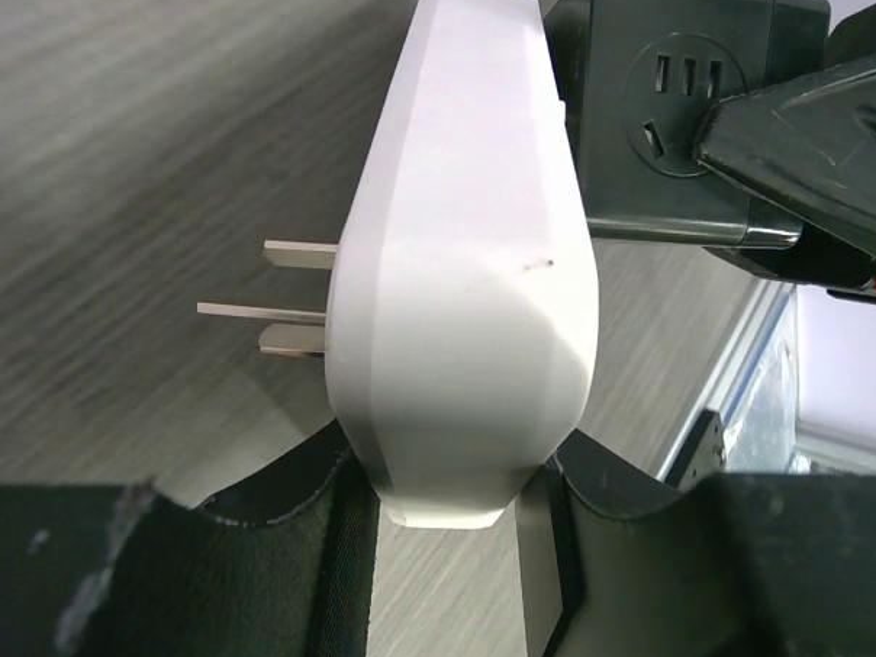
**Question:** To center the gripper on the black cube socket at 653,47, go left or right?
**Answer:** Relative to the end effector, the black cube socket at 653,47 falls on the right.

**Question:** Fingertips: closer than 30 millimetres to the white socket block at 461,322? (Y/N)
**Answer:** N

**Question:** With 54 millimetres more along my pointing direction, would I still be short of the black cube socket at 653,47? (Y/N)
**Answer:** N

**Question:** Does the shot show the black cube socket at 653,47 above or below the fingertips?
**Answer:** In the shot, the black cube socket at 653,47 is above the fingertips.

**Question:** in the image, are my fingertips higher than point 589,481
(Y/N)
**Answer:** Y.

